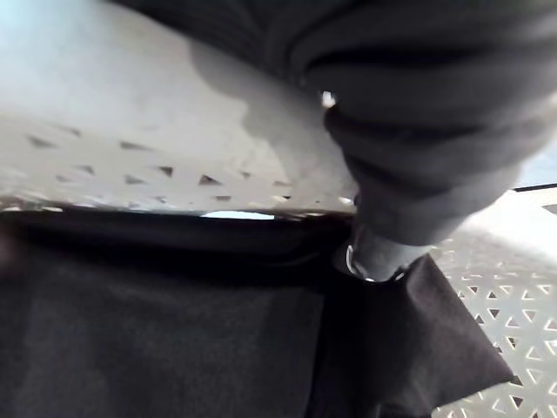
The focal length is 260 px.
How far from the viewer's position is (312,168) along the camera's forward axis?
8.2 centimetres

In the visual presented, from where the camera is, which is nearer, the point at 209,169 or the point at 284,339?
the point at 209,169

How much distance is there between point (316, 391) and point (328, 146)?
152 millimetres

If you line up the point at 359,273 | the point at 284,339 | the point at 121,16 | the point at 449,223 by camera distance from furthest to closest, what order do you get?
the point at 284,339, the point at 359,273, the point at 449,223, the point at 121,16

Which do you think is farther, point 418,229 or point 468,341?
point 468,341

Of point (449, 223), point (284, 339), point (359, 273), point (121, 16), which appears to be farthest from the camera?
point (284, 339)

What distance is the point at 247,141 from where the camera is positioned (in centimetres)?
7.1

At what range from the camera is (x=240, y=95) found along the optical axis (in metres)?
0.064

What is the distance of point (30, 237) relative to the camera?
149 mm

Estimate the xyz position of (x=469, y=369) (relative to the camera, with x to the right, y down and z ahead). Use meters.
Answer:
(0.097, 0.080, 0.139)

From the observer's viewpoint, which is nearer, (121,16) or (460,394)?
(121,16)

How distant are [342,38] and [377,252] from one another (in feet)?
0.249

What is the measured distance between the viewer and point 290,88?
6.5cm

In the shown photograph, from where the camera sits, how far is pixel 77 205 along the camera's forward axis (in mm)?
121

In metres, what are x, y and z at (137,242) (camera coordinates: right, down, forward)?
(-0.081, 0.013, 0.144)

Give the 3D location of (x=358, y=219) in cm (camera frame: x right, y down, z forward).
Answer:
(2.6, 0.1, 9.5)

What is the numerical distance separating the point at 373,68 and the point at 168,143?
50mm

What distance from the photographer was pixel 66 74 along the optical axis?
53 millimetres

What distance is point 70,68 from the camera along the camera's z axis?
53mm

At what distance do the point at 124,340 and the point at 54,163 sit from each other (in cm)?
11.7

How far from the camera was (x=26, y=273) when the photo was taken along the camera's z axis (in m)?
0.150

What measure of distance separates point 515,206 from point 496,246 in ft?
0.102

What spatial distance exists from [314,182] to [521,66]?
0.056 metres
